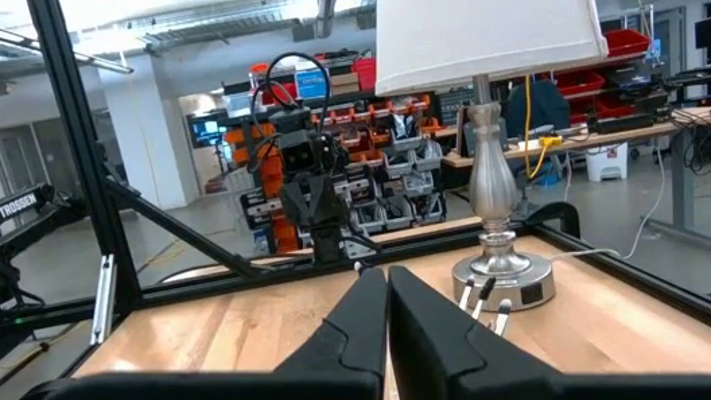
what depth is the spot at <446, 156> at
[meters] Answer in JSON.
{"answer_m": 2.395}
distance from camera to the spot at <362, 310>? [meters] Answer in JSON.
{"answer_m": 0.077}
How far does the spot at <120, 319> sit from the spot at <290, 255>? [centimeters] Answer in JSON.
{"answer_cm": 31.7}
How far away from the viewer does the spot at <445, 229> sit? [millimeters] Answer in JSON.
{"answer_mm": 832}
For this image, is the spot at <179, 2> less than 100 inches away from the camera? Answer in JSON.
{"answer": false}
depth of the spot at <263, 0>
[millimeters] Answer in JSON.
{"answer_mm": 4753}
